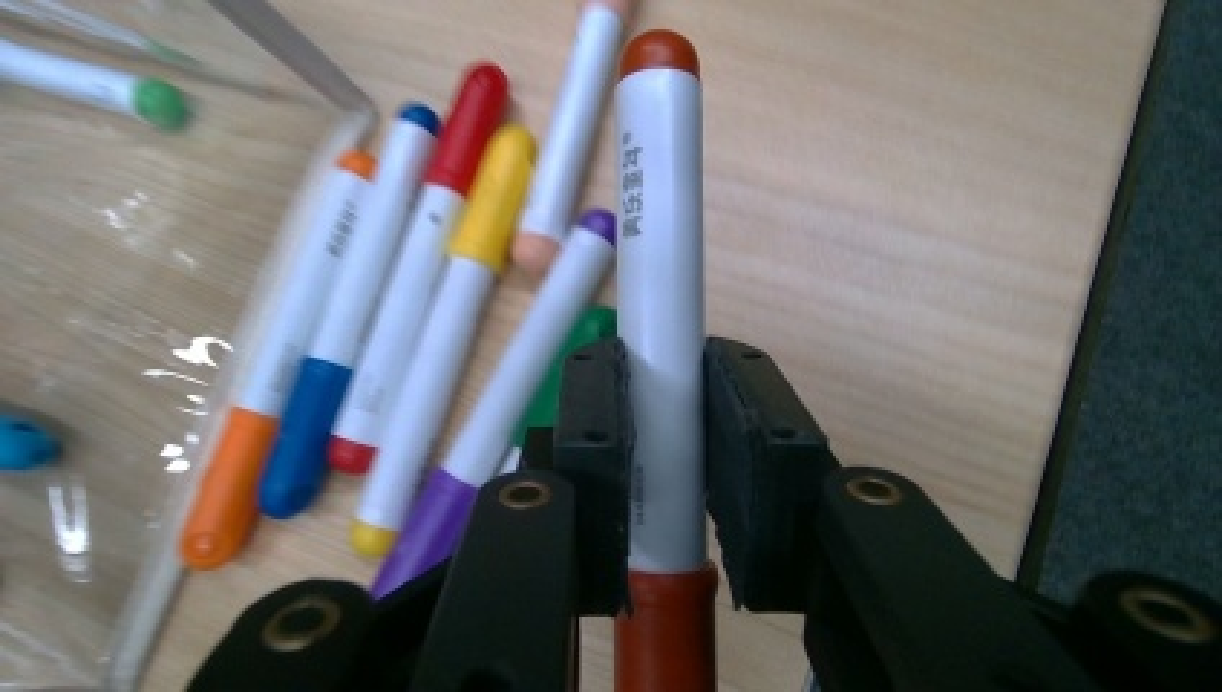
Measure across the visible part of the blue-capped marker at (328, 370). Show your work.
Real span ≈ 13.5 cm
Opposite edges: (279, 518), (417, 105)
Span in pixels = √((417 - 279)² + (518 - 105)²) = 435 px
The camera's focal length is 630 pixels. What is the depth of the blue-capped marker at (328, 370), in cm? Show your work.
Distance = focal length × real span / span in pixels = 630 × 13.5 / 435 = 19.6 cm
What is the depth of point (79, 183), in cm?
22.6
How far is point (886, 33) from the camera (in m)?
0.207
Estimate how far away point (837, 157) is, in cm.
19.9
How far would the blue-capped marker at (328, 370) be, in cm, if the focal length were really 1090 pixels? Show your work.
Distance = focal length × real span / span in pixels = 1090 × 13.5 / 435 = 33.8 cm
